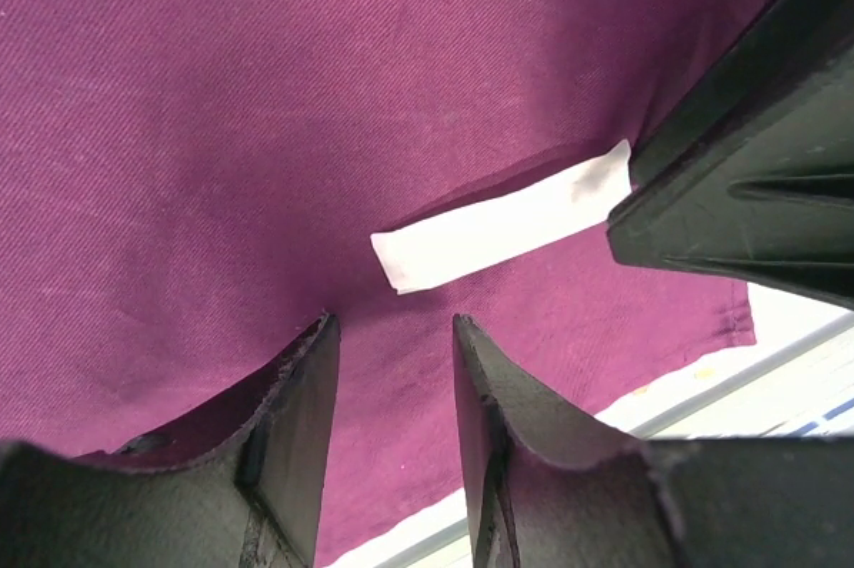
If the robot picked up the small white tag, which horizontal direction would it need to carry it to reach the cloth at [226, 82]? left
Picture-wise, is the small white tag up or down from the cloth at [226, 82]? down
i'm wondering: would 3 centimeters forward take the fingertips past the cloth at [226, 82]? yes
